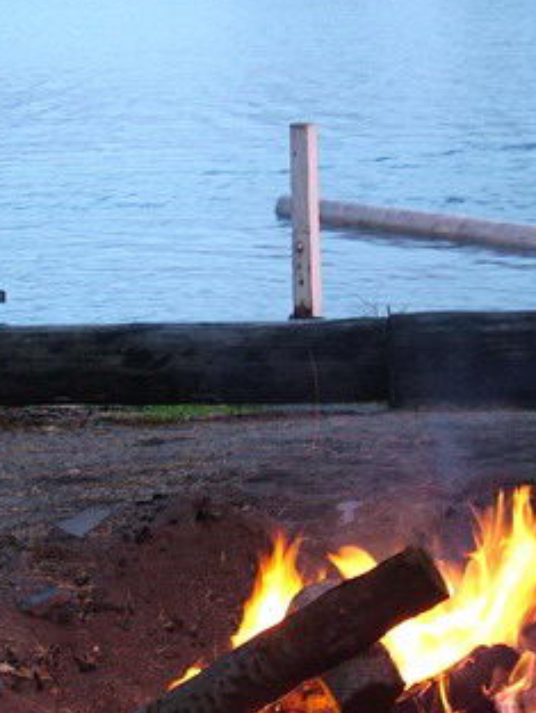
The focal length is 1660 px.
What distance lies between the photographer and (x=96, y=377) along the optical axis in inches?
332

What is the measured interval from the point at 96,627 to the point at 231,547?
0.55 metres

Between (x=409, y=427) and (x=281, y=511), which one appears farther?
(x=409, y=427)

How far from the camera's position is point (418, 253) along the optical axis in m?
19.8

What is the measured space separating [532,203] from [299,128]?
1453 centimetres

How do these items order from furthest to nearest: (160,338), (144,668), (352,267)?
(352,267) > (160,338) > (144,668)

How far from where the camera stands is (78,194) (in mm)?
27042

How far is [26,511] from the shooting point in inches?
231

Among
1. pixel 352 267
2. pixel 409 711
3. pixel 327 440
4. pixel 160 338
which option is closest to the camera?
pixel 409 711

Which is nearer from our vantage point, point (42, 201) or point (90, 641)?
point (90, 641)

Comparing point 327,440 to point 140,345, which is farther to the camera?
point 140,345

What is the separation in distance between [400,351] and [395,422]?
2.32ft

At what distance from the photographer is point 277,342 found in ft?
26.9

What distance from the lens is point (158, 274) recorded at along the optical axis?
64.0 ft

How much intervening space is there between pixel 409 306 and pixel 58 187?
12600 mm

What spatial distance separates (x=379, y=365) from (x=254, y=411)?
82 centimetres

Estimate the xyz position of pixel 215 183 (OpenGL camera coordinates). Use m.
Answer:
(-0.89, 2.95, -28.04)

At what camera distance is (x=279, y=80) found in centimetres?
4879

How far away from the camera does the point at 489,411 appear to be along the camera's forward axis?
25.5ft

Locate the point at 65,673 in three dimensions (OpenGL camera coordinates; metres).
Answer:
(-0.56, -0.87, -4.57)

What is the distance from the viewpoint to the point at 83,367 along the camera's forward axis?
8.43 metres

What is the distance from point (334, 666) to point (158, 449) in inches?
126

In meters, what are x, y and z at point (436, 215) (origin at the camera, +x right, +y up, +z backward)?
(2.14, 1.79, -21.04)
